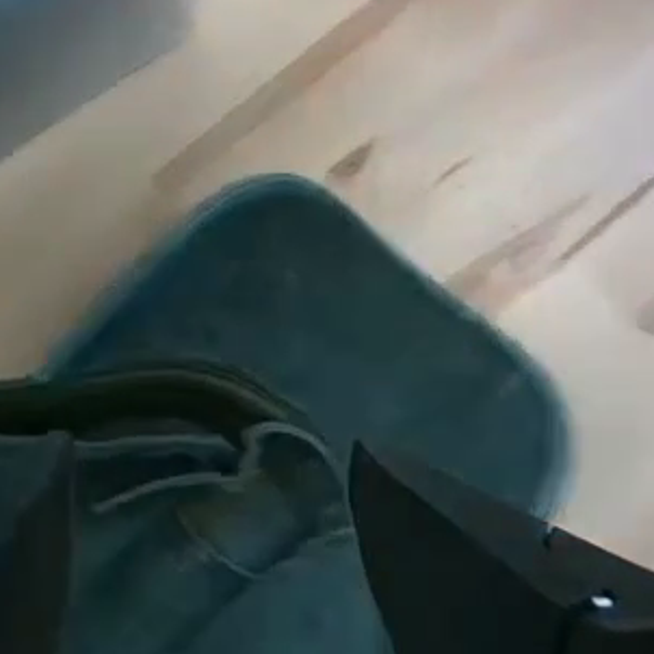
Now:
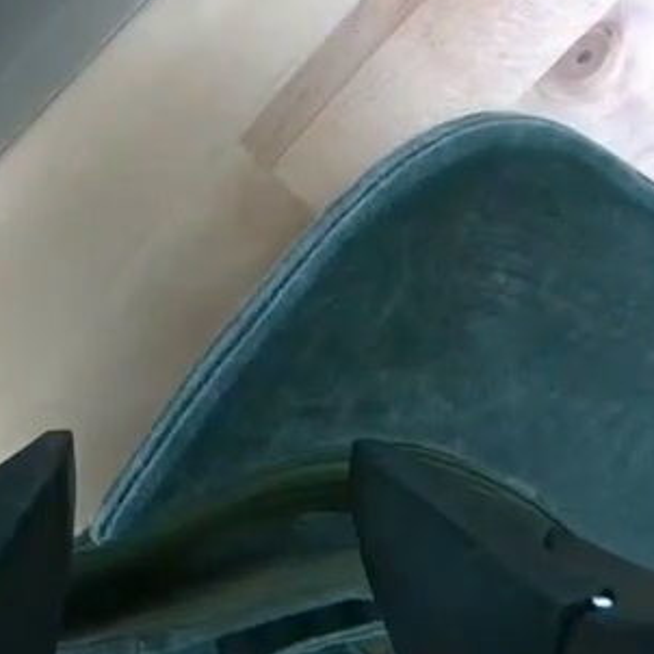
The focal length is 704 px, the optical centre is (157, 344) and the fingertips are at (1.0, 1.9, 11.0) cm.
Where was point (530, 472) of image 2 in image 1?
[303, 395]
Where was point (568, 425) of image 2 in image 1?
[326, 369]
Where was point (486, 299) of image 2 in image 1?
[280, 283]
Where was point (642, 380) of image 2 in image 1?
[369, 346]
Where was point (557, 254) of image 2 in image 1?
[323, 262]
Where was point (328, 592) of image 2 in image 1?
[169, 448]
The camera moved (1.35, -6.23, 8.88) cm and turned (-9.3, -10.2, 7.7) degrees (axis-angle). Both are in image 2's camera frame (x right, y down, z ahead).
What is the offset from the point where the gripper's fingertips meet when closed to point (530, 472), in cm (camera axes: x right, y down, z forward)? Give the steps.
In image 1: (303, 395)
Lens distortion: small
Corrected for the turn = (303, 395) rotated by (9.3, 10.2, -7.7) degrees = (439, 250)
Disparity in y = 250 - 472 = -222 px
Pixels from centre = 250 - 344 = -94 px
Depth = (focal length · move down - pixels from centre · move ahead) / disparity = (704 · (-6.23) - (-94) · 8.88) / (-222) = (-4385.92 - (-834.72)) / (-222) = -3551.2 / (-222) = 16.0 cm
Right of the camera = (x - centre x) · depth / focal length = (530 - 157) · 16.0 / 704 = 8.5 cm
Down from the camera = (y - centre y) · depth / focal length = (472 - 344) · 16.0 / 704 = 2.9 cm
From the fingertips = (right, down, depth) - fingertips = (8.5, 2.9, 16.0) - (1.0, 1.9, 11.0) = (7.5, 1.0, 5.0) cm
Is that point where the fingertips would close? no
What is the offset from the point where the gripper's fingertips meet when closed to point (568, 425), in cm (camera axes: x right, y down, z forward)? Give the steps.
In image 1: (326, 369)
Lens distortion: small
Corrected for the turn = (326, 369) rotated by (9.3, 10.2, -7.7) degrees = (462, 219)
Disparity in y = 219 - 425 = -206 px
Pixels from centre = 219 - 344 = -125 px
Depth = (focal length · move down - pixels from centre · move ahead) / disparity = (704 · (-6.23) - (-125) · 8.88) / (-206) = (-4385.92 - (-1110)) / (-206) = -3275.92 / (-206) = 15.9 cm
Right of the camera = (x - centre x) · depth / focal length = (568 - 157) · 15.9 / 704 = 9.3 cm
Down from the camera = (y - centre y) · depth / focal length = (425 - 344) · 15.9 / 704 = 1.8 cm
From the fingertips = (right, down, depth) - fingertips = (9.3, 1.8, 15.9) - (1.0, 1.9, 11.0) = (8.3, -0.1, 4.9) cm
Is that point where the fingertips would close? no
